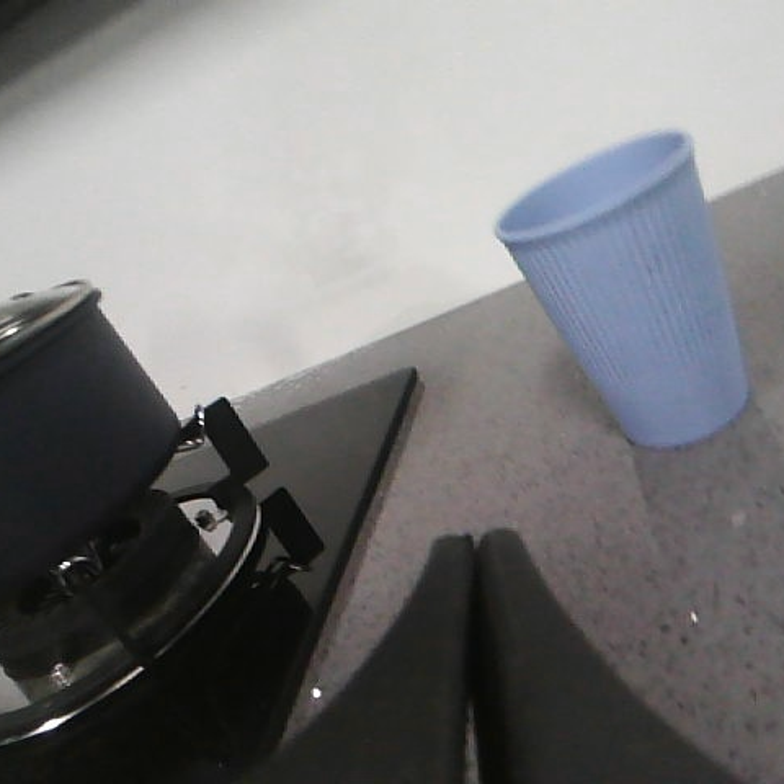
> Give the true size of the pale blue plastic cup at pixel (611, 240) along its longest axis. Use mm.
122
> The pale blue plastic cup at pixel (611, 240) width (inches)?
2.6
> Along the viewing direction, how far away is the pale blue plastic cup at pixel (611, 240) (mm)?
276
